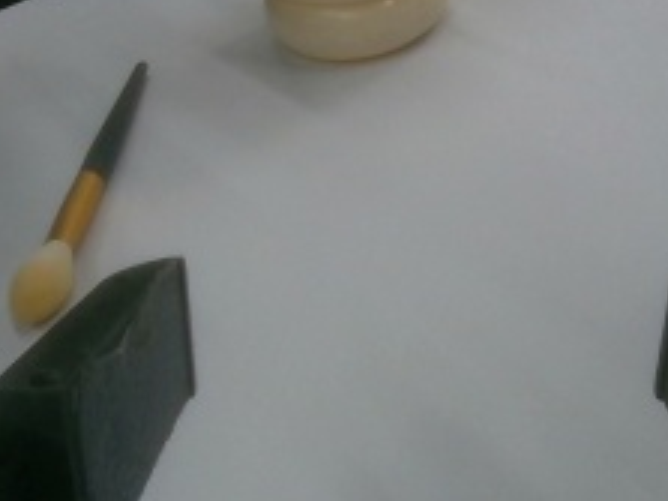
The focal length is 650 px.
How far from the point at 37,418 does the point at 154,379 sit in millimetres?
22

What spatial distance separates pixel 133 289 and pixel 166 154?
24.1 cm

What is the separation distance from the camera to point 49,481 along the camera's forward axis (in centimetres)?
6.8

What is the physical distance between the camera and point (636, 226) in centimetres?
23.7

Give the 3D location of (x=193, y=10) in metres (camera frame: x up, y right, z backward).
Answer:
(0.154, -0.090, -0.422)

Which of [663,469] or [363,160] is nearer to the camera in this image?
[663,469]

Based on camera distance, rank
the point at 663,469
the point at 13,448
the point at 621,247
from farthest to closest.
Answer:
the point at 621,247 → the point at 663,469 → the point at 13,448

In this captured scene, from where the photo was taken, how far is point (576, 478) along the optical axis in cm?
17.9

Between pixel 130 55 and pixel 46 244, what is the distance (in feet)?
0.567

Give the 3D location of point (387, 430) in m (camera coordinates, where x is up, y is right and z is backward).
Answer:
(-0.055, 0.017, -0.199)

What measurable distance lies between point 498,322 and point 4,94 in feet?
1.048

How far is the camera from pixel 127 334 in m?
0.080

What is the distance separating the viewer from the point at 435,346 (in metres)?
0.217

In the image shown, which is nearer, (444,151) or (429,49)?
(444,151)

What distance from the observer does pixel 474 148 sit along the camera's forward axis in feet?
0.928

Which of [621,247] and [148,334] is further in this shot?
[621,247]

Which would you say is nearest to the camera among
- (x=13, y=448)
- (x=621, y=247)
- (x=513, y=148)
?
(x=13, y=448)

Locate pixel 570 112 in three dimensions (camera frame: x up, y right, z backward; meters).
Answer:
(0.062, 0.107, -0.289)

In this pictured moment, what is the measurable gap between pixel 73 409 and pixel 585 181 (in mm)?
234

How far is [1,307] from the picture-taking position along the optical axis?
0.872 feet

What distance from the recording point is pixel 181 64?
0.375 m

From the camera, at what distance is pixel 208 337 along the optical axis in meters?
0.237

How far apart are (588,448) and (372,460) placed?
0.063m
